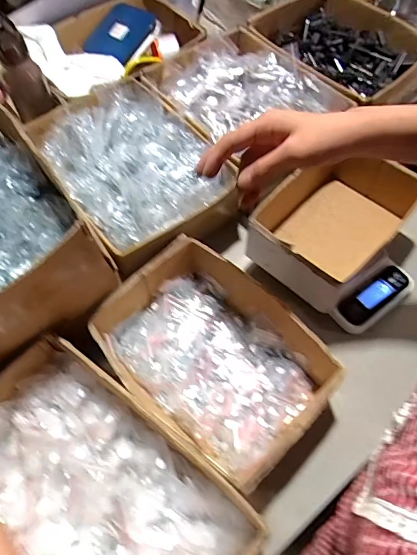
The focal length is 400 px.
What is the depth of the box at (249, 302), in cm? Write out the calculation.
Edge pixels: (127, 278), (305, 434)
True span ≈ 32.9 cm
Apparent span = √((305 - 127)² + (434 - 278)²) = 237 px
Distance from the camera = focal length × true span / apparent span = 400 × 32.9 / 237 = 55.5 cm
